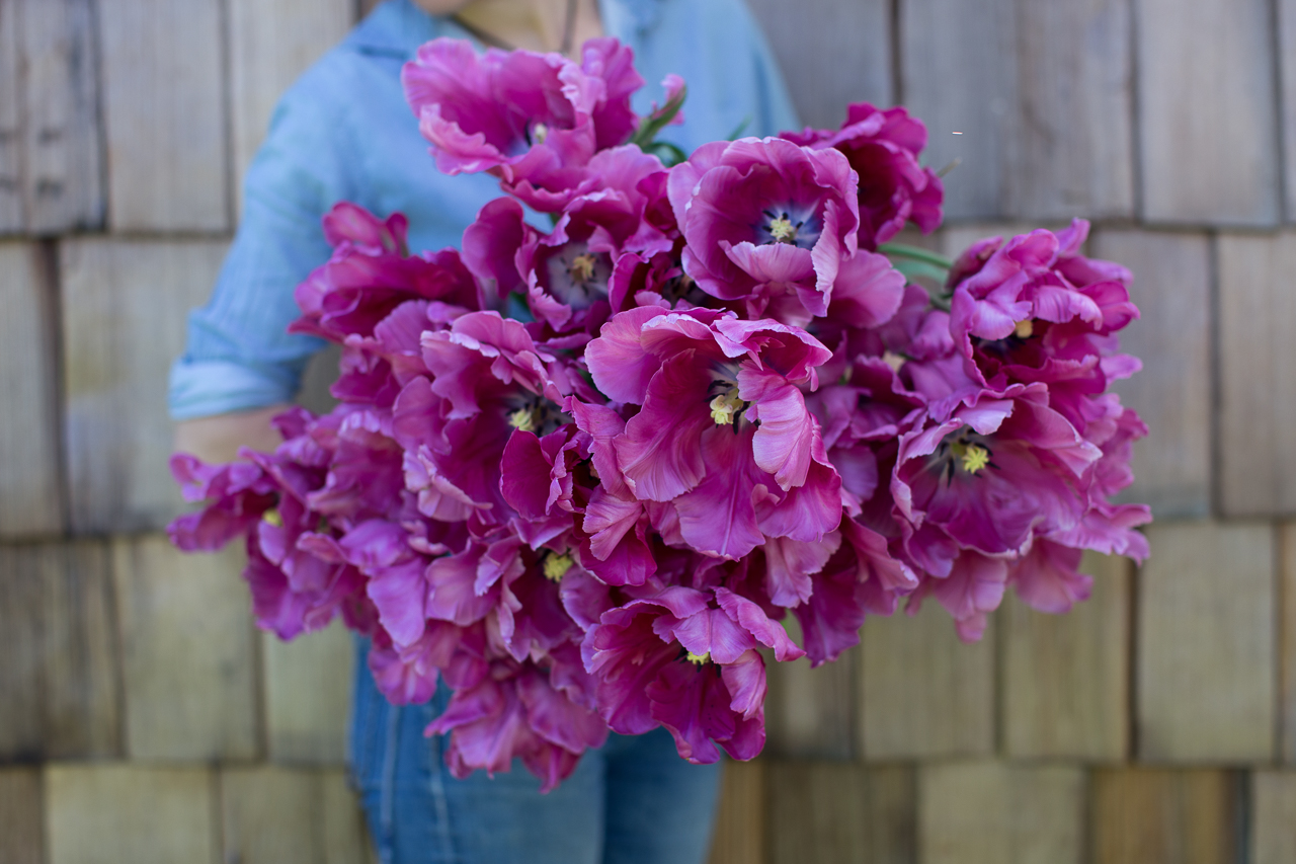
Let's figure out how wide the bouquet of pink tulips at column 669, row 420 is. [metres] 0.497 m.
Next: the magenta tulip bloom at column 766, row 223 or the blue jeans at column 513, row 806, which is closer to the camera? The magenta tulip bloom.
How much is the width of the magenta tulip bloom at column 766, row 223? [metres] 0.096 m.
